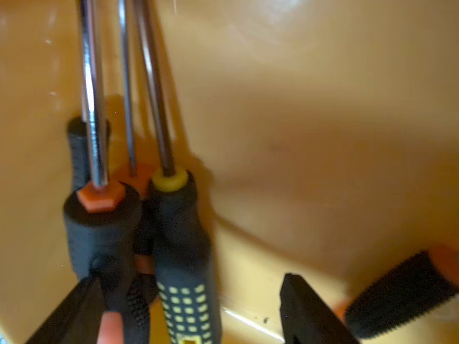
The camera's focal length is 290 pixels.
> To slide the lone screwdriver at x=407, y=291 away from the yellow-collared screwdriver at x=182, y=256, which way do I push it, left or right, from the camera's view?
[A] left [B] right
[B]
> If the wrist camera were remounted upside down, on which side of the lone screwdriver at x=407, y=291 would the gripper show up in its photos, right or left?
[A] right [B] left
[A]
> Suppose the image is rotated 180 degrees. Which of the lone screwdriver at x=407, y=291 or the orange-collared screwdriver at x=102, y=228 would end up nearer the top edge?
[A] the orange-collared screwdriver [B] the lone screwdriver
[B]
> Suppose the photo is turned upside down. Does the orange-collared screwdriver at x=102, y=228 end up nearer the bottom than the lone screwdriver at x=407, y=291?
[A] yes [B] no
[A]
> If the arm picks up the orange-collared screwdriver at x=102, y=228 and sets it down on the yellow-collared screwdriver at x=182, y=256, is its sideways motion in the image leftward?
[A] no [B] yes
[A]
